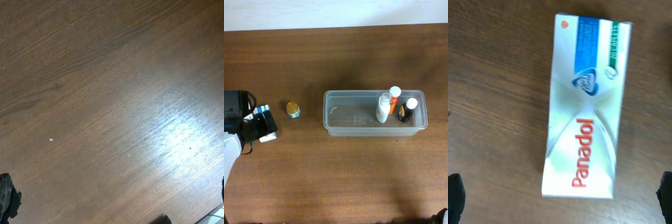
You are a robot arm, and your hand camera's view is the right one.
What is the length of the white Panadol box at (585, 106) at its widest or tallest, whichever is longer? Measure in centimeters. 12
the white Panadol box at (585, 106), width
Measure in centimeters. 5
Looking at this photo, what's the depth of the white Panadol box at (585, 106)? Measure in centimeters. 13
